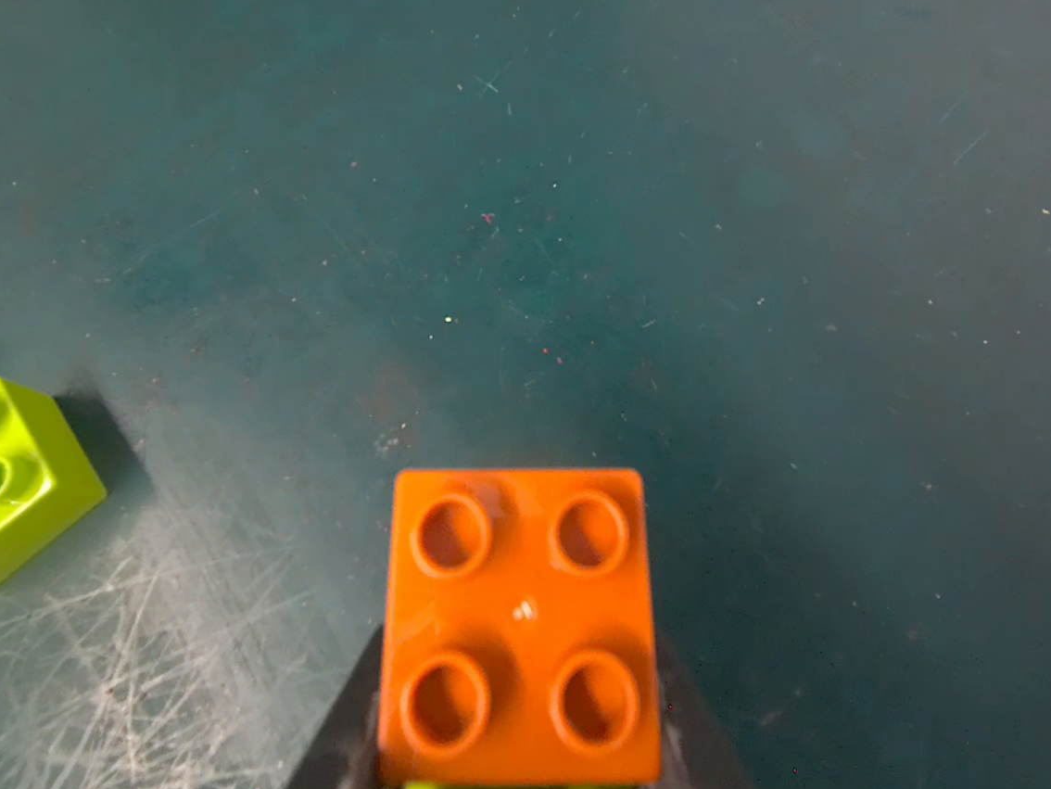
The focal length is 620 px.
Prompt: What's the range from the camera to the orange-brown studded square brick at x=520, y=686?
Response: around 2.7 inches

Prompt: Am I right that the orange-brown studded square brick at x=520, y=686 is wider than 2 inches?
Response: no

